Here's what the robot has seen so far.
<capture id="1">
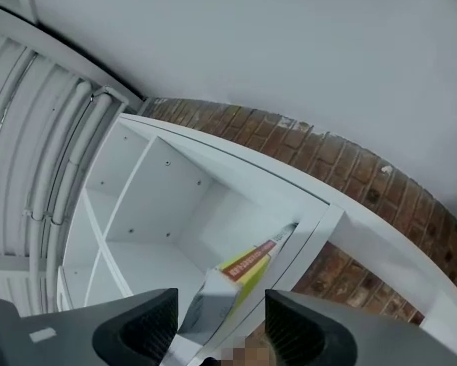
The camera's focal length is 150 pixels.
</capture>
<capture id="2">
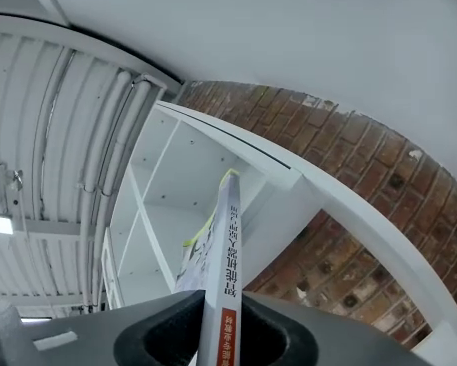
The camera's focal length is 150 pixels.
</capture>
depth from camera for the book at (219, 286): 7.2 cm.
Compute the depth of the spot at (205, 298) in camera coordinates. 7.3 cm.
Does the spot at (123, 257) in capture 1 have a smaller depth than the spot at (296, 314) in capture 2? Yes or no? No.
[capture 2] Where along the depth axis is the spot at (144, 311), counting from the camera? 4.8 cm.
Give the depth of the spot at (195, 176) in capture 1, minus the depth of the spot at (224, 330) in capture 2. 38.0 cm.
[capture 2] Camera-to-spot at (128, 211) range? 63.4 cm.
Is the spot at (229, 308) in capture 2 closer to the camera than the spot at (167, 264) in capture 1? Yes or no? Yes.
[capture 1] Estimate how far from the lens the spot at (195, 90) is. 68.3 cm.
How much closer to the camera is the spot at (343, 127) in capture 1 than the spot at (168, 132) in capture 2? 17.3 cm.
